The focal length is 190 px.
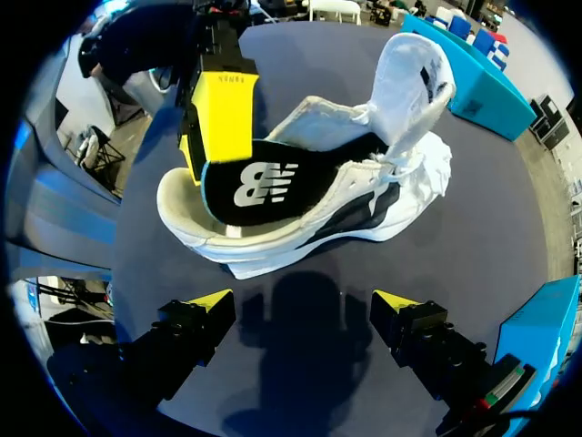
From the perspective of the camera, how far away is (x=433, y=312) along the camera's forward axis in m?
0.061

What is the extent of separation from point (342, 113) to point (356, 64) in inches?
13.25

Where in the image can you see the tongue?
[410,77]

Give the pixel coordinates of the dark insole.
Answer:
(272,182)

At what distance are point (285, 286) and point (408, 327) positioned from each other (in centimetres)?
14.0

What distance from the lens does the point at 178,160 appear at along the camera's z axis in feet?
0.772

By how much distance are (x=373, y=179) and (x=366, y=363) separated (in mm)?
187

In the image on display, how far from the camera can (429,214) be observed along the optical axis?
20.2 cm

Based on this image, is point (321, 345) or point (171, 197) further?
point (321, 345)

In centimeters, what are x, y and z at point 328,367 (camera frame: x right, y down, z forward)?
(2.7, 15.2, 16.0)

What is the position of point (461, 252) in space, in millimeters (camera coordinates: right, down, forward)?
(208, 38, 187)

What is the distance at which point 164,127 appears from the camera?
26.2 centimetres

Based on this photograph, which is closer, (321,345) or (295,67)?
(321,345)

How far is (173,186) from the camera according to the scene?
9.0 centimetres

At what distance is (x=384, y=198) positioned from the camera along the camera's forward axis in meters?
0.140

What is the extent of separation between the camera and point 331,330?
17.2 centimetres

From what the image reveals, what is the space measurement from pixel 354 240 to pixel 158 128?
15.88 inches

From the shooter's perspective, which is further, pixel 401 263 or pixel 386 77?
pixel 401 263

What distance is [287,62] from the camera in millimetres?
299
